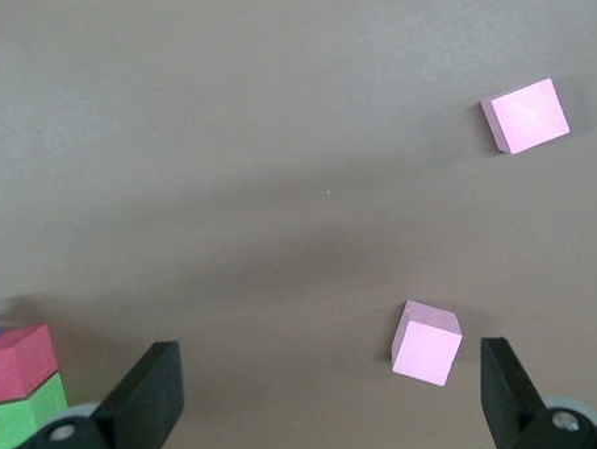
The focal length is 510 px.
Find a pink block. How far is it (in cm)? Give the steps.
Pixel: (429, 336)
Endpoints: (415, 377), (437, 309)
Apparent size = √((437 − 415)² + (377 − 309)²) = 71 px
Actual size ≈ 7.6 cm
Depth = focal length × actual size ÷ apparent size = 510 × 7.6 ÷ 71 = 54.6 cm
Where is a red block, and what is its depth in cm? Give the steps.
Pixel: (16, 361)
Endpoints: (2, 333), (20, 397)
Apparent size = √((20 − 2)² + (397 − 333)²) = 66 px
Actual size ≈ 8.0 cm
Depth = focal length × actual size ÷ apparent size = 510 × 8.0 ÷ 66 = 61.8 cm
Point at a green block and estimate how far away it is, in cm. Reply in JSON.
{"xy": [11, 422], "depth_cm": 58.0}
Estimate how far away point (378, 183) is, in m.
0.585
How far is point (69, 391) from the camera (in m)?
0.632
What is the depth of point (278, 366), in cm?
61.6
